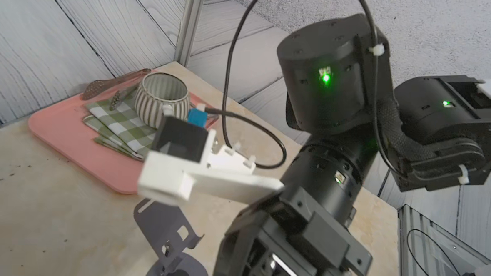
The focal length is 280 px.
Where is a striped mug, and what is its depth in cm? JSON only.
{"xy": [161, 89], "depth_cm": 53.2}
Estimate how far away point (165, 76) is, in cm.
53.5
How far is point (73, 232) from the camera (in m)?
0.362
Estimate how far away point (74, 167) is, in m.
0.423
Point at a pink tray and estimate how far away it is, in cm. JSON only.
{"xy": [58, 128], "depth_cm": 45.1}
